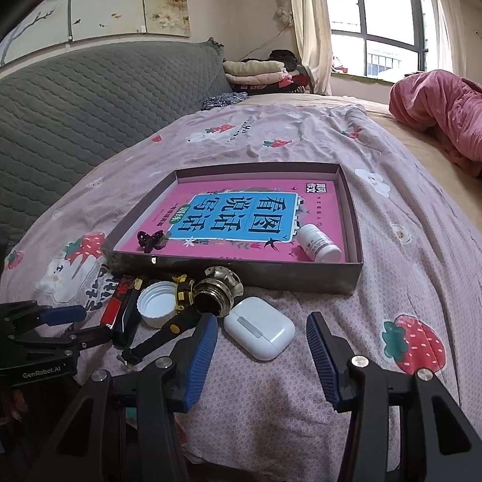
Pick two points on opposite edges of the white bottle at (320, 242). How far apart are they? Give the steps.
Physical span ~ 2.5 cm
Endpoints: (308, 255), (327, 236)
Span in pixels = sqrt((327 - 308)**2 + (255 - 236)**2) = 27 px
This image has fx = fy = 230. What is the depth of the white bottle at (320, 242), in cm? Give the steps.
Distance from the camera = focal length * physical span / span in pixels = 230 * 2.5 / 27 = 21.3 cm
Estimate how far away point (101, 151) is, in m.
0.62
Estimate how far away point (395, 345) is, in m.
0.16
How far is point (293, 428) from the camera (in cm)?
13.1
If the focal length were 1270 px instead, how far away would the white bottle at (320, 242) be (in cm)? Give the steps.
Distance from the camera = focal length * physical span / span in pixels = 1270 * 2.5 / 27 = 117.6 cm
